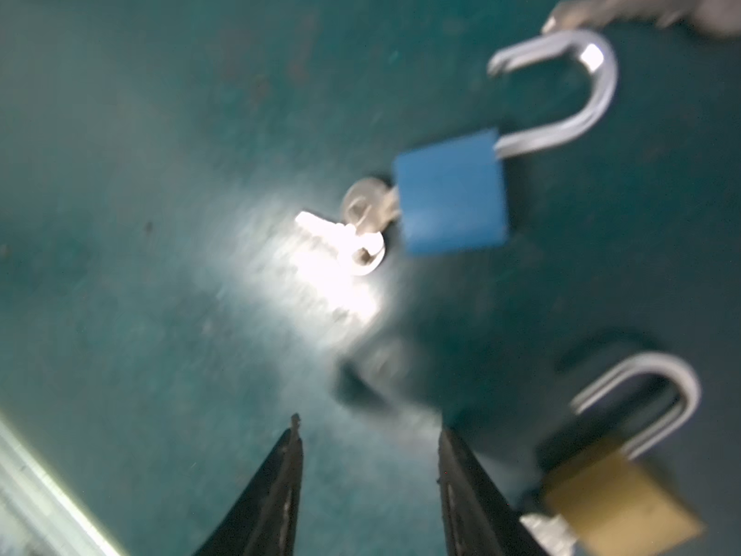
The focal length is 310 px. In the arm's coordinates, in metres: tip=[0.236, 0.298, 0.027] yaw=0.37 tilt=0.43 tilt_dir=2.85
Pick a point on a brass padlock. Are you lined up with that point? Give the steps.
Brass padlock: at (616, 501)
Going straight down, the gripper lands at: (380, 417)
Error right in the image ≈ 0.064 m
Error up in the image ≈ -0.001 m
Image right, in the arm's axes = (cos(yaw), sin(yaw)) = (cos(0.37), sin(0.37)) = (0.932, 0.362)
Image up, in the arm's axes = (-sin(yaw), cos(yaw)) = (-0.362, 0.932)
Move = error right * image right + error up * image up = 0.064 * (0.932, 0.362) + (-0.001) * (-0.362, 0.932) = (0.060, 0.022) m
New position = tip + move = (0.236, 0.298) + (0.060, 0.022) = (0.296, 0.320) m
Length of the move = sqrt(0.060^2 + 0.022^2) = 0.064 m
Lined up (within 0.02 m)? 0.064 >= 0.02, so no
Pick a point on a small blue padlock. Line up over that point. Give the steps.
Small blue padlock: at (451, 193)
Going straight down, the gripper lands at: (380, 417)
Error right in the image ≈ 0.021 m
Error up in the image ≈ 0.069 m
Image right, in the arm's axes = (cos(yaw), sin(yaw)) = (cos(0.37), sin(0.37)) = (0.932, 0.362)
Image up, in the arm's axes = (-sin(yaw), cos(yaw)) = (-0.362, 0.932)
Move = error right * image right + error up * image up = 0.021 * (0.932, 0.362) + 0.069 * (-0.362, 0.932) = (-0.005, 0.072) m
New position = tip + move = (0.236, 0.298) + (-0.005, 0.072) = (0.231, 0.370) m
Length of the move = sqrt((-0.005)^2 + 0.072^2) = 0.072 m
Lined up before moving (within 0.02 m)? 0.072 >= 0.02, so no
